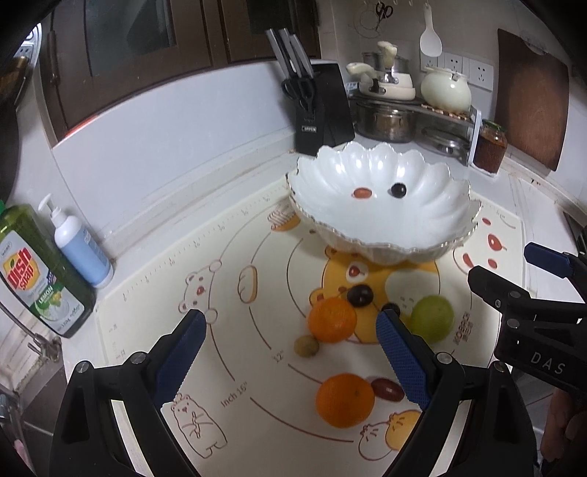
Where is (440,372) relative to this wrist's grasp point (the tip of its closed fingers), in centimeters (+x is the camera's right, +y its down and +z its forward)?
(5.4, 0.9, -7.2)

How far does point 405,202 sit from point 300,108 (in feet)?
1.048

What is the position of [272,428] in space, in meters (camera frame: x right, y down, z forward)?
(-0.016, 0.157, 0.152)

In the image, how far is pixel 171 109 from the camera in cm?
31.2

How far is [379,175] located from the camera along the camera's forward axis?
0.380 m

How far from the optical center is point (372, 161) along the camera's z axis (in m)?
0.381

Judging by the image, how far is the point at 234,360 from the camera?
0.203 metres

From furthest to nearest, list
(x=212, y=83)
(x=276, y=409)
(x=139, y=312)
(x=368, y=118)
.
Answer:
(x=368, y=118) → (x=212, y=83) → (x=139, y=312) → (x=276, y=409)

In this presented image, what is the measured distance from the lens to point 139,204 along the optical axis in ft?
1.153

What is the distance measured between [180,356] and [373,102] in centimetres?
68.7

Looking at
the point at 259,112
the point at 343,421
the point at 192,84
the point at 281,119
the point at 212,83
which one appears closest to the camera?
the point at 343,421

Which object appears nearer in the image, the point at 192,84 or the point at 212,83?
the point at 192,84

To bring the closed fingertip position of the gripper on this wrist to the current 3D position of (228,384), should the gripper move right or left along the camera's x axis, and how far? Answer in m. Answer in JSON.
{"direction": "left", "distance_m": 0.060}

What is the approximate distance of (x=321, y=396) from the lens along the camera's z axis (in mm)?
143

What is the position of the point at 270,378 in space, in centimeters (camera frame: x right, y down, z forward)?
(-1.9, 12.2, 18.8)

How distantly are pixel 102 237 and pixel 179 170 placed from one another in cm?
20.4

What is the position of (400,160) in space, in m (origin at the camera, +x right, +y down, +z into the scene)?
(0.204, -0.166, 0.364)

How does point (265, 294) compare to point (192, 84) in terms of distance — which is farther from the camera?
point (192, 84)

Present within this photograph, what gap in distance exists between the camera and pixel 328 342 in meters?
0.197

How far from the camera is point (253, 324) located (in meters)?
0.232

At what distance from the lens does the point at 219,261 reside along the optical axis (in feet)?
0.994

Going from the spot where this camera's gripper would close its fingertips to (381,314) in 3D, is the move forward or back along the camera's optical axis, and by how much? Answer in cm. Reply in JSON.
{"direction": "back", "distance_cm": 2.6}

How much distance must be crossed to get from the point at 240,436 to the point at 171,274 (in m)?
0.237

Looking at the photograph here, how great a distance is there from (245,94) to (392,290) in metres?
0.470

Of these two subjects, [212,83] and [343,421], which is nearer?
[343,421]

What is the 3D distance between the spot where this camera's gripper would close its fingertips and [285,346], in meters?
0.101

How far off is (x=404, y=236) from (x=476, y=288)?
7.24 inches
